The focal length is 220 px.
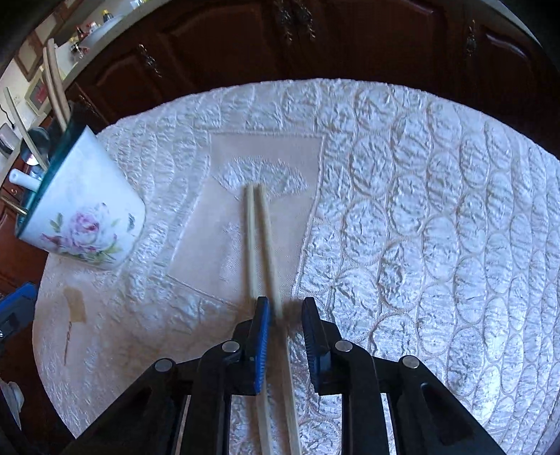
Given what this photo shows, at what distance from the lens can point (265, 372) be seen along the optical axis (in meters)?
0.105

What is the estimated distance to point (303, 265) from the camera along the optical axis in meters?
0.132

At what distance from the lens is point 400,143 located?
0.131 metres

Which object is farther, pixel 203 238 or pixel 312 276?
pixel 203 238

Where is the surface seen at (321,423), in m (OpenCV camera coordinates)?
(0.023, 0.107, 0.084)

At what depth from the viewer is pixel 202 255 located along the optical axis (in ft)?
0.490

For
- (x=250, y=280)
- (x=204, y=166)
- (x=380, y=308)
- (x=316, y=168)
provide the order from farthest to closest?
(x=204, y=166) → (x=316, y=168) → (x=250, y=280) → (x=380, y=308)

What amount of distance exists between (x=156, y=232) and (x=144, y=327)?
0.081 meters

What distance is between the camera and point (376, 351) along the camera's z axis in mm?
100

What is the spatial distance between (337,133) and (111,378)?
0.890 feet

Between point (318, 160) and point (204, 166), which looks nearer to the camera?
point (318, 160)

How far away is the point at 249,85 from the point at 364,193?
13.7cm

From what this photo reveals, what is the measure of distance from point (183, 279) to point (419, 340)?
0.160m

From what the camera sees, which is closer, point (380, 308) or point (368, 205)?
point (380, 308)

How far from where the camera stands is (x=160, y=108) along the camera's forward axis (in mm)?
196

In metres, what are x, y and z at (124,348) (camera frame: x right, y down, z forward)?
(-0.128, 0.095, 0.125)

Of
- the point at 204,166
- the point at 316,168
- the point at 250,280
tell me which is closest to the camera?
the point at 250,280

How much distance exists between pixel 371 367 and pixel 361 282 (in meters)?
0.066

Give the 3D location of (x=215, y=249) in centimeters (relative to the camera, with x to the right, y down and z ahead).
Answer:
(-4.5, 1.5, 14.9)

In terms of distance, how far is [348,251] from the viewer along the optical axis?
0.427ft

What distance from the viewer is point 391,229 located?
5.08 inches

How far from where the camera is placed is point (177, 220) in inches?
6.69

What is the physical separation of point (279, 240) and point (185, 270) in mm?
72
